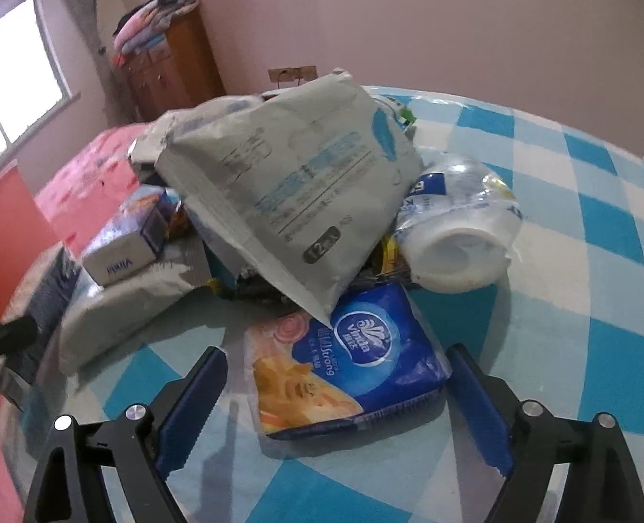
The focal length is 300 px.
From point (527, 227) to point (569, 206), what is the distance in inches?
2.00

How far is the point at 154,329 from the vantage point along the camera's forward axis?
16.0 cm

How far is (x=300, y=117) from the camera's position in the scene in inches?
4.89

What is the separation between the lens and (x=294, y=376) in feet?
0.36

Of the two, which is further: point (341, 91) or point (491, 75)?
point (491, 75)

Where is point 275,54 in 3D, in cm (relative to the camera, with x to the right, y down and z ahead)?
(-28.0, -118.1, 137.6)

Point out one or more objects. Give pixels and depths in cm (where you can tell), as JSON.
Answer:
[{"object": "checked table", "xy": [600, 249]}, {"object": "blue tissue pack", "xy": [350, 364], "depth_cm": 10.6}]

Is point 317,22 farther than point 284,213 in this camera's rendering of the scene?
Yes

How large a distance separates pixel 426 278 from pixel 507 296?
2.26 inches

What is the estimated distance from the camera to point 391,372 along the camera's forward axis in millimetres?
101

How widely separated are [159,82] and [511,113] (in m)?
2.23

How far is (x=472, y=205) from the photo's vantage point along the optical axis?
0.11m

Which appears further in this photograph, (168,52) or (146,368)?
(168,52)

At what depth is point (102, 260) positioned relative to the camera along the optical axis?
147 mm

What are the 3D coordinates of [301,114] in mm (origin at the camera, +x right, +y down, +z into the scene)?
(-10, -68, 125)

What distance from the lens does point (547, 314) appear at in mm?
114

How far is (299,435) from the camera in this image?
0.326ft

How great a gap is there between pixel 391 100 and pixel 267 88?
1726 millimetres
